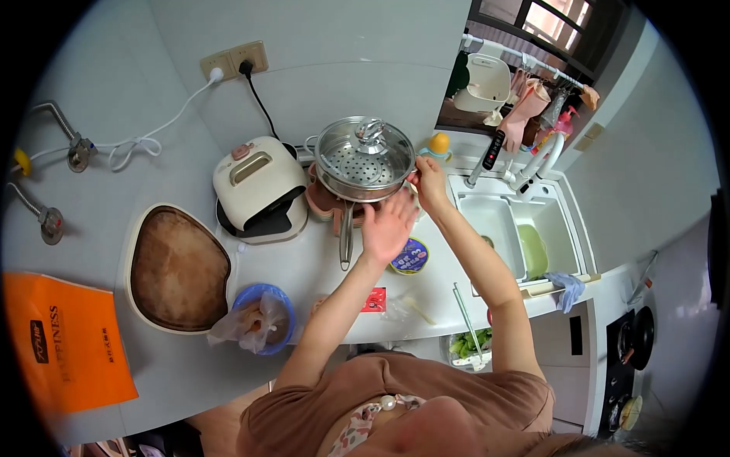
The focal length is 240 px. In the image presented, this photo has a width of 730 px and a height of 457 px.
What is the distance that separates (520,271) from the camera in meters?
0.719

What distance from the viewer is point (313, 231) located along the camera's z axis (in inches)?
27.92

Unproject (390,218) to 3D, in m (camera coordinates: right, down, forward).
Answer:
(0.048, -0.018, 0.447)

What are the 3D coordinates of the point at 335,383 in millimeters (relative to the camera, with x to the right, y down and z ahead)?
(-42, 216, 279)

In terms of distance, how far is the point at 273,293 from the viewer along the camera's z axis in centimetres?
55.4

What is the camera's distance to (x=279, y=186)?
1.709ft

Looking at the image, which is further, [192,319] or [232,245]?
[232,245]

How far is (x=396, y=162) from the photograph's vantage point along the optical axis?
1.658 feet

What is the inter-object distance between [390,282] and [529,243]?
2.337 feet

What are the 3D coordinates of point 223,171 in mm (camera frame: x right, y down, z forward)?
(-375, -159, 542)

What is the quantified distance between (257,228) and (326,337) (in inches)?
13.20

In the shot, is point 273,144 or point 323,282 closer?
point 273,144

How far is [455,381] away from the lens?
0.263m

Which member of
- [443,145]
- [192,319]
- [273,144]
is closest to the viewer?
[192,319]

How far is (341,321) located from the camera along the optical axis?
396 millimetres

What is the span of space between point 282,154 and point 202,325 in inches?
19.15

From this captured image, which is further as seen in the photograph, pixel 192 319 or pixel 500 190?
pixel 500 190

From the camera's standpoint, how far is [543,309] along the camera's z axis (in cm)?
60.2

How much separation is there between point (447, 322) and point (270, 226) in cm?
54.2

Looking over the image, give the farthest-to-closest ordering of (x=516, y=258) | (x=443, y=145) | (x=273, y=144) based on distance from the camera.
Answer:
(x=516, y=258) → (x=443, y=145) → (x=273, y=144)

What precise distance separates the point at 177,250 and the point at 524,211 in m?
1.533

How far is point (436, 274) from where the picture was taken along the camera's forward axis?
66.1 cm

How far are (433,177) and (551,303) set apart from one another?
0.669 meters
